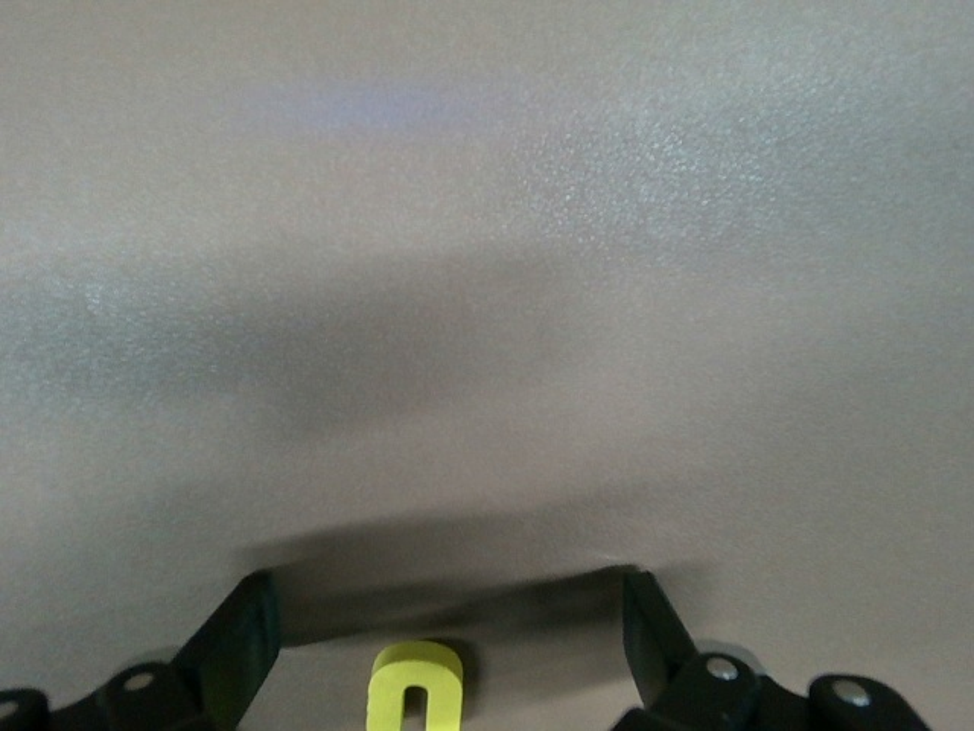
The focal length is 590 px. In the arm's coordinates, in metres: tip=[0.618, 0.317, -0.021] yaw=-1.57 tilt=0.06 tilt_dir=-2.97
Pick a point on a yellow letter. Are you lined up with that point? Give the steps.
Yellow letter: at (414, 689)
Going straight down, the gripper lands at: (451, 582)
Gap right in the picture ≈ -0.009 m
Gap up in the picture ≈ -0.020 m
Picture right, in the arm's axes = (cos(yaw), sin(yaw)) = (cos(-1.57), sin(-1.57)) = (0.001, -1.000)
Picture up, in the arm's axes = (-sin(yaw), cos(yaw)) = (1.000, 0.001)
Move = gap right × picture right + gap up × picture up = -0.009 × (0.001, -1.000) + (-0.020) × (1.000, 0.001) = (-0.020, 0.009) m
New position = tip + move = (0.618, 0.317) + (-0.020, 0.009) = (0.598, 0.326) m
Length of the move = √((-0.020)² + 0.009²) = 0.022 m
Lined up (within 0.02 m)? 0.022 ≥ 0.02, so no
